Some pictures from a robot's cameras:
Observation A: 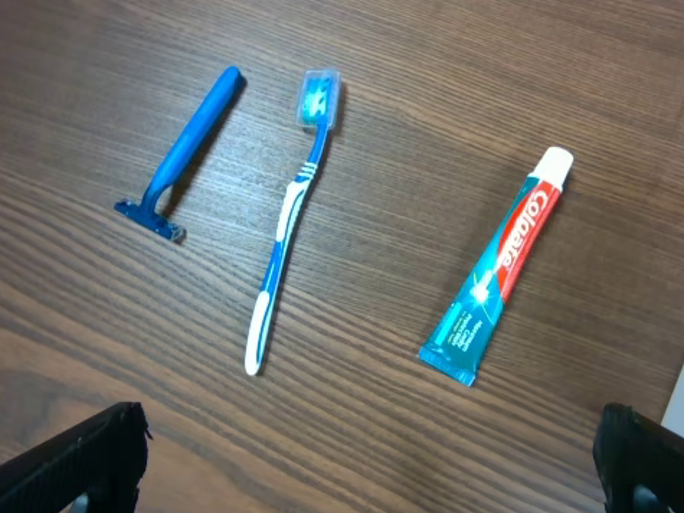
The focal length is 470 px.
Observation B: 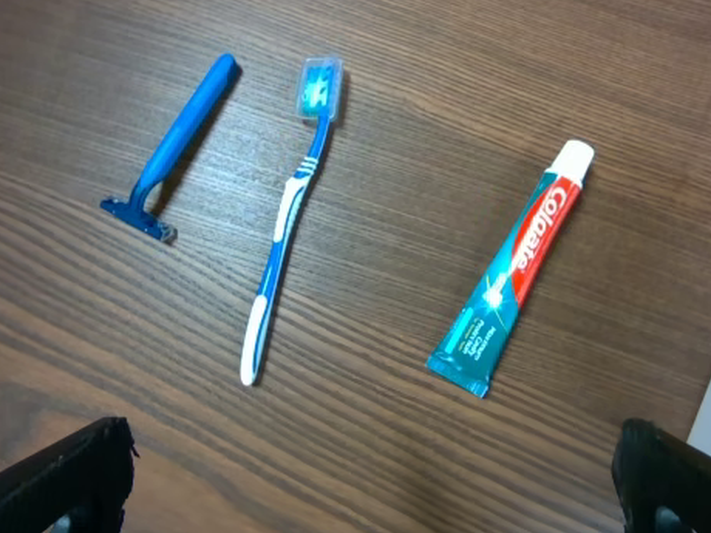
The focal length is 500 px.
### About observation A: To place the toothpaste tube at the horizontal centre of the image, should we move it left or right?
Left.

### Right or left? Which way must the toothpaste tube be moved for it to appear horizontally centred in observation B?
Left.

